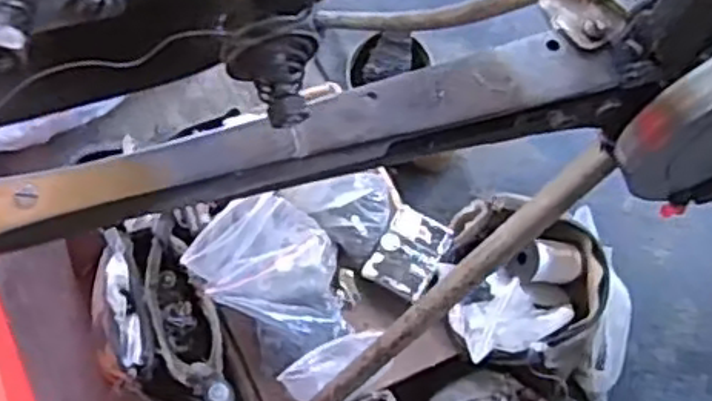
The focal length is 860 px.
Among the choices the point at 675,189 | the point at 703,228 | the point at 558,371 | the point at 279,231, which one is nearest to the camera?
the point at 675,189

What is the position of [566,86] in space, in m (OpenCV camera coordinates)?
(0.078, -0.042, 0.329)

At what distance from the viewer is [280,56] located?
0.210 meters

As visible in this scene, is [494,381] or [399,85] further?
[494,381]

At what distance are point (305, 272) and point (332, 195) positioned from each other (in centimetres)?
6.2

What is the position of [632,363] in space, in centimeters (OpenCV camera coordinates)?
(22.9, 13.6, 73.4)

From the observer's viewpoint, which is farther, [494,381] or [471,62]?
[494,381]

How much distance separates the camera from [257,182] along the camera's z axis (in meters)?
0.316

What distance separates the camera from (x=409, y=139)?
326mm

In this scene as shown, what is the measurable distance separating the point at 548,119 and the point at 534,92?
1.5cm

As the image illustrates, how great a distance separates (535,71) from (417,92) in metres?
0.045

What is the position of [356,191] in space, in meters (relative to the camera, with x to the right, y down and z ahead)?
(-0.001, -0.007, 0.652)

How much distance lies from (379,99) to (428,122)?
0.066ft

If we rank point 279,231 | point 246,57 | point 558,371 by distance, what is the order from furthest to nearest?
point 558,371
point 279,231
point 246,57

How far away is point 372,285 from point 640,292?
24.6 cm

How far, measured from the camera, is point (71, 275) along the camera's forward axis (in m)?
0.706

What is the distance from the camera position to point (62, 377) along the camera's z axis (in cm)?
66.9

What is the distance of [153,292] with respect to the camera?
602 mm

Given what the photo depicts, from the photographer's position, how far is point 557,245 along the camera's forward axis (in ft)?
2.217

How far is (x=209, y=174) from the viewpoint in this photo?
31.1 centimetres

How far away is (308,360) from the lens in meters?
0.569

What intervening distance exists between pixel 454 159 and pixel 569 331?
0.199 m

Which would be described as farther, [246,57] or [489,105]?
[489,105]
